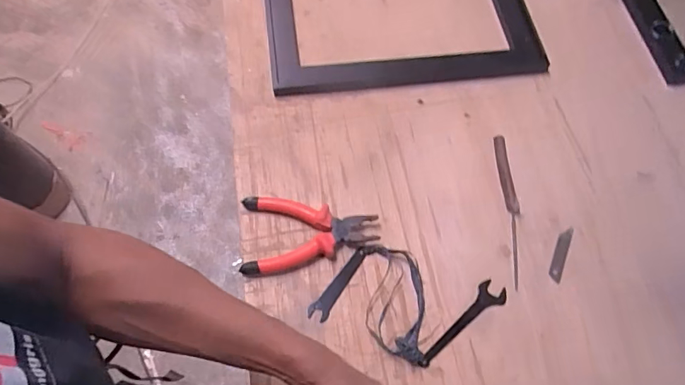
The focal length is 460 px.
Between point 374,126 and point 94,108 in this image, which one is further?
point 94,108

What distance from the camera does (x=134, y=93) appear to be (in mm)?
1652

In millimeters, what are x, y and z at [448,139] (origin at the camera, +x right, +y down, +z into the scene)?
(162, -82, 702)

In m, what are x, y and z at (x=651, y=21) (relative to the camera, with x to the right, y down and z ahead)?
(0.522, -0.290, 0.773)

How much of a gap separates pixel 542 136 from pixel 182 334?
1.884ft

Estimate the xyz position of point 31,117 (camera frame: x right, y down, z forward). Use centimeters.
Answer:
(-107.4, -25.8, 158.0)

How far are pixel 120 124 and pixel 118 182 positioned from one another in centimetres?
24.1

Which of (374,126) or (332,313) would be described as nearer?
(332,313)

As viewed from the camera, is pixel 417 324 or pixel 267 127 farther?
pixel 267 127

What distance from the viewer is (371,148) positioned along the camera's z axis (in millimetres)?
693

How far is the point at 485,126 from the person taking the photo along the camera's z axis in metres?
0.701

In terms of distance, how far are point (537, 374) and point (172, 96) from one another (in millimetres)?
1489

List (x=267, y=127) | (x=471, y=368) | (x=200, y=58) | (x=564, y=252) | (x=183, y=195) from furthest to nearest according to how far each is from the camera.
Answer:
(x=200, y=58) > (x=183, y=195) > (x=267, y=127) > (x=564, y=252) > (x=471, y=368)

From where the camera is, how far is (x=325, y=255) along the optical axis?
614 mm

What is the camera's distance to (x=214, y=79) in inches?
66.23

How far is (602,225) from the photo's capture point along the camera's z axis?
0.654 m

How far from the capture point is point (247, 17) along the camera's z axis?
77.7 cm

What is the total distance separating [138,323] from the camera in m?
0.378

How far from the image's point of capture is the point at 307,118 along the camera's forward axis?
706mm

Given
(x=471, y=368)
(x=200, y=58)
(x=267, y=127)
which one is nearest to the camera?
(x=471, y=368)

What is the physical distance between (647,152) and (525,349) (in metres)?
0.369

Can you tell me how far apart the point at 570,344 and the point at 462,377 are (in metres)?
0.149

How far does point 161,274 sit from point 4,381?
14.6 centimetres
